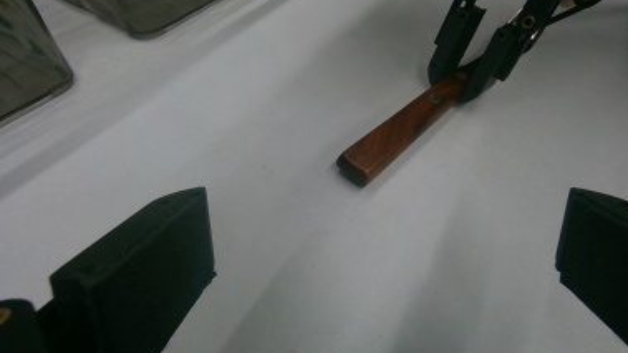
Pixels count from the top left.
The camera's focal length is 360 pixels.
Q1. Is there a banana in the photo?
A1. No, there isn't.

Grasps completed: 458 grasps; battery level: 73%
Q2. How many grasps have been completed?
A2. 458 grasps have been completed.

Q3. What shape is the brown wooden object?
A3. It is long and narrow, like a straight bar with a blunt end.

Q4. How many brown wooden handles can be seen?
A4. Just one.

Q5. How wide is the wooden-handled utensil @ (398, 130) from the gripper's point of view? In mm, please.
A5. 15

